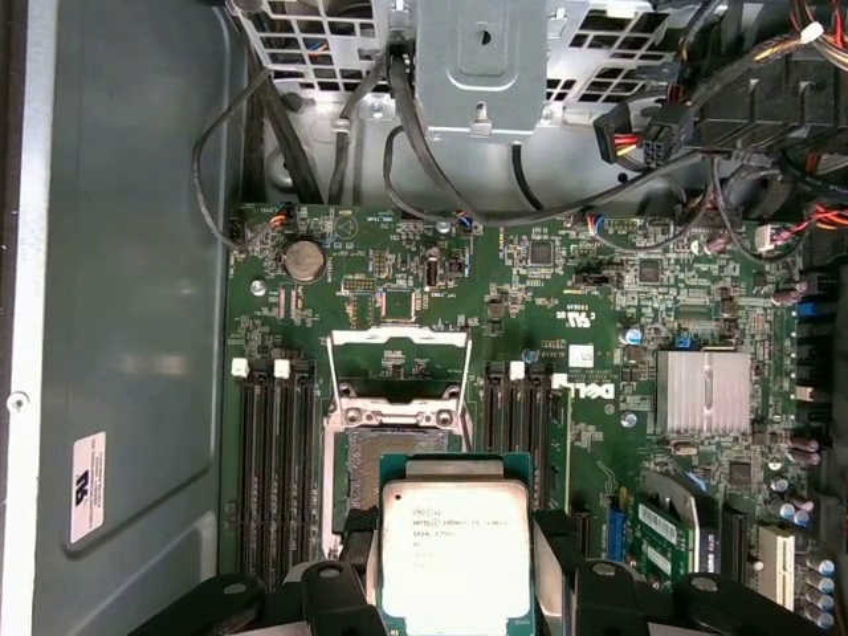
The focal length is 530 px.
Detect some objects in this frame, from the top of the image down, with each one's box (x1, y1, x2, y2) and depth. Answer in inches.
black cable: [327, 53, 386, 205], 11.2 in
black cable: [249, 56, 323, 204], 11.1 in
black cable: [191, 70, 273, 250], 10.1 in
black cable: [511, 144, 545, 211], 11.0 in
black cable: [776, 152, 848, 205], 8.3 in
black cable: [709, 159, 810, 265], 10.5 in
green computer motherboard: [220, 207, 806, 588], 10.8 in
cylindrical capacitor: [771, 289, 803, 306], 10.6 in
cylindrical capacitor: [619, 327, 643, 346], 10.5 in
cylindrical capacitor: [790, 435, 820, 453], 10.8 in
cylindrical capacitor: [788, 448, 822, 466], 10.7 in
cylindrical capacitor: [786, 493, 815, 513], 10.7 in
cylindrical capacitor: [767, 498, 796, 521], 10.7 in
cylindrical capacitor: [792, 510, 810, 527], 10.7 in
cylindrical capacitor: [806, 555, 835, 576], 10.8 in
cylindrical capacitor: [806, 572, 835, 594], 10.8 in
cylindrical capacitor: [804, 587, 835, 611], 10.8 in

